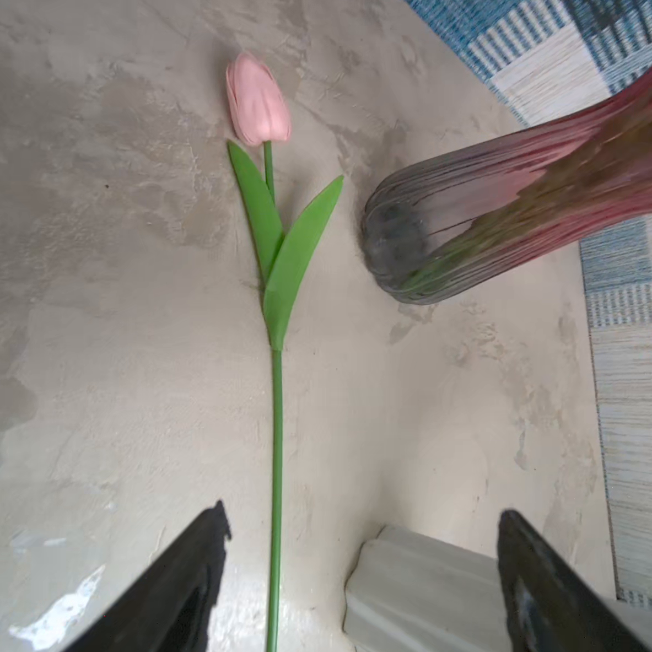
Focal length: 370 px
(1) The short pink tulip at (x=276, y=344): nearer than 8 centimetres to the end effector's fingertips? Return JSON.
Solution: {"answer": false}
